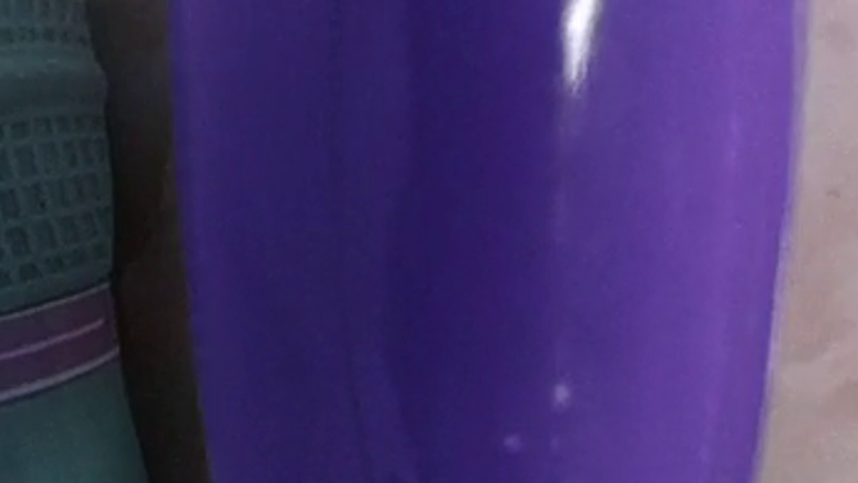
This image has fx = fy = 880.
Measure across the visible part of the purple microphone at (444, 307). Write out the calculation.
Actual span ≈ 3.7 cm
Endpoints: (194, 307), (772, 307)
Span in the image = 772 - 194 = 578 px
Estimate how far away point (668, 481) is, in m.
0.051
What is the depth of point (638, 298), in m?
0.048
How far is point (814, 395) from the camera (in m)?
0.092
